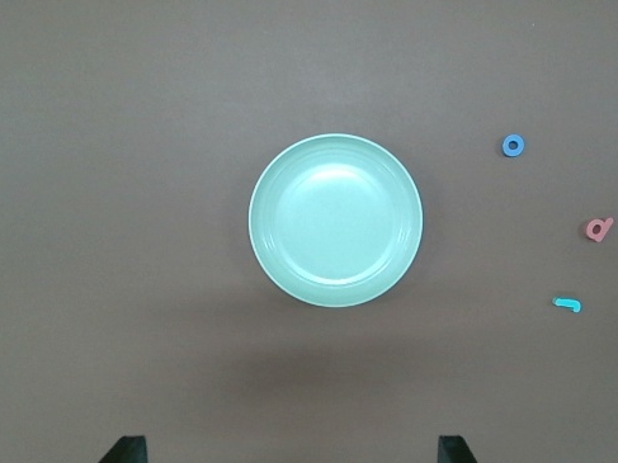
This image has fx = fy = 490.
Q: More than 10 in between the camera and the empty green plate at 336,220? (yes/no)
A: Yes.
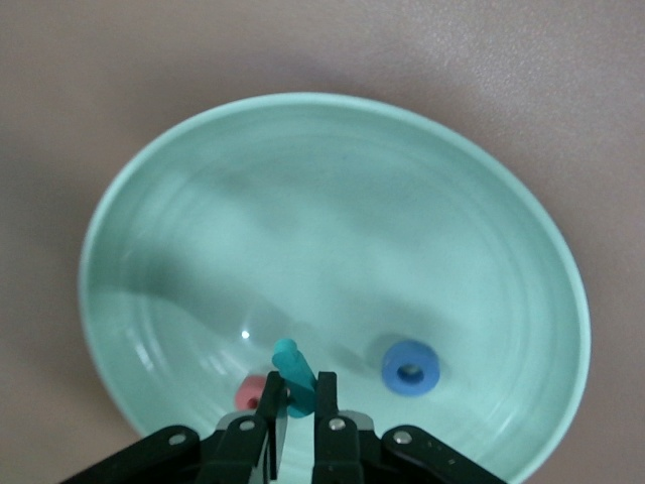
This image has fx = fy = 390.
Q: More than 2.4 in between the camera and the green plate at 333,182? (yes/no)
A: Yes.
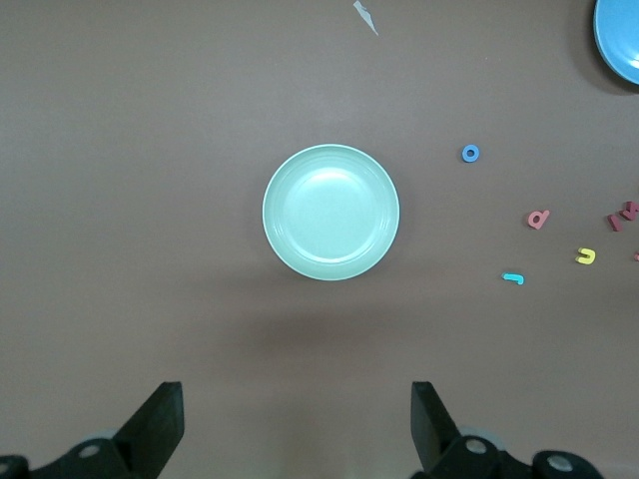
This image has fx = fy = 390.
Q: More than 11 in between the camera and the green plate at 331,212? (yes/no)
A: Yes.
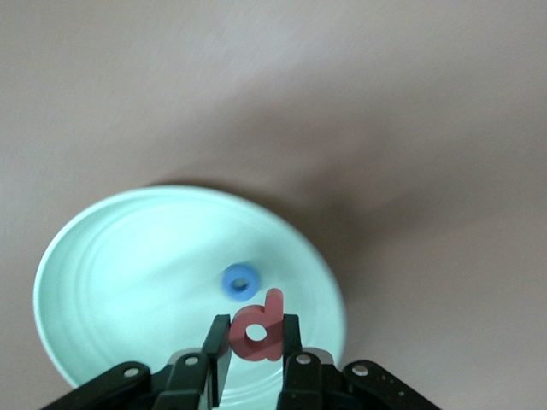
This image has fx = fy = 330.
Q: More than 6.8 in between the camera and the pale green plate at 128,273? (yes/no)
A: Yes.
